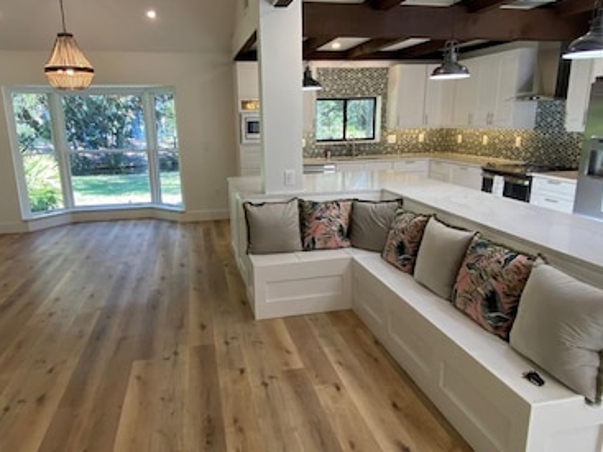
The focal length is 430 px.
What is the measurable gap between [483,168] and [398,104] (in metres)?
1.81

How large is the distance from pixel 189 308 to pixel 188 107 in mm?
3624

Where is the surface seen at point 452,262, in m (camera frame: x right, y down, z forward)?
(0.91, 0.21, 2.68)

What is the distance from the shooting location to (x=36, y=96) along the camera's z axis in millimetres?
6067

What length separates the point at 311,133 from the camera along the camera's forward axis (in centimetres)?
704

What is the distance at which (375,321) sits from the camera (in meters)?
3.16

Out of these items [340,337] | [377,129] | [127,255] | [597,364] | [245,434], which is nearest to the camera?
[597,364]

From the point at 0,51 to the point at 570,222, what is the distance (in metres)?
6.72

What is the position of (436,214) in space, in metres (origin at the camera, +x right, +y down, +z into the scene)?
(0.96, -0.09, 3.18)

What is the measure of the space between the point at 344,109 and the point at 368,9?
309 centimetres

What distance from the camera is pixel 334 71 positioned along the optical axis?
694 centimetres

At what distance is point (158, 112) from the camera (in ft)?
21.6

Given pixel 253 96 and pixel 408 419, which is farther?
pixel 253 96

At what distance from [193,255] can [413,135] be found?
4385 mm

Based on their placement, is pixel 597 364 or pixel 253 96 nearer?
pixel 597 364

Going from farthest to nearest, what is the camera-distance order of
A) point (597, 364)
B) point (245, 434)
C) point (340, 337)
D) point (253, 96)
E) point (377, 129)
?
1. point (377, 129)
2. point (253, 96)
3. point (340, 337)
4. point (245, 434)
5. point (597, 364)

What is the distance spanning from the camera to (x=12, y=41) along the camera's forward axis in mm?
5408

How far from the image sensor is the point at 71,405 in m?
2.42

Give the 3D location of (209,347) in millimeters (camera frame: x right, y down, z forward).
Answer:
(-658, 853, 3045)

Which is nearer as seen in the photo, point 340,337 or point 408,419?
point 408,419

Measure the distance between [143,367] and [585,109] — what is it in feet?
15.8

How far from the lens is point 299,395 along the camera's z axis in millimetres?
2533

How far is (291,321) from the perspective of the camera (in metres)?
3.42
